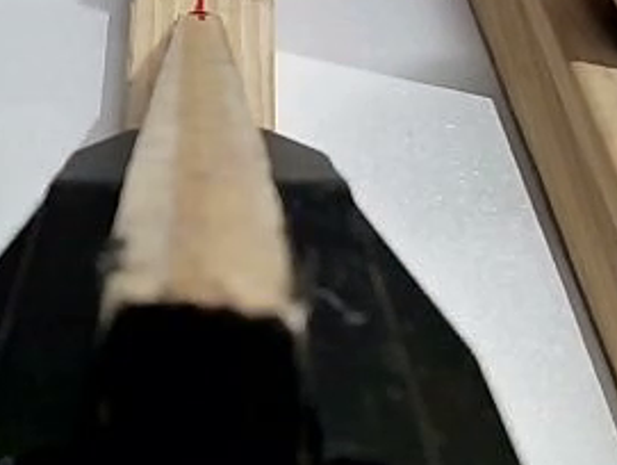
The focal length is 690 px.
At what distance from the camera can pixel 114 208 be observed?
0.07m

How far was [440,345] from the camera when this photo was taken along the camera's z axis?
6.9cm

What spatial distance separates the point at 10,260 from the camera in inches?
2.56

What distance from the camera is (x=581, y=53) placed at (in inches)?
6.31

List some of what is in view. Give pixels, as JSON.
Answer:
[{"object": "crossbar", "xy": [199, 135]}]

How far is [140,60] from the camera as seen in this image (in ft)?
0.43
